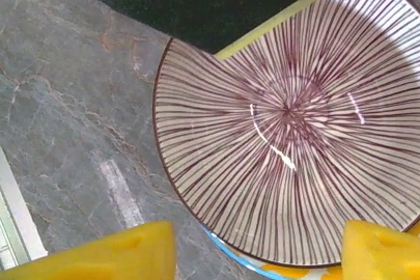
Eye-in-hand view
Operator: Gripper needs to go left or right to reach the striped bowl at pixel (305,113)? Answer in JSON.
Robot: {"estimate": "right"}
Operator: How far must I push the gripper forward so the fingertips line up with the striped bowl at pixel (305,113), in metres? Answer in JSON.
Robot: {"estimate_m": 0.097}
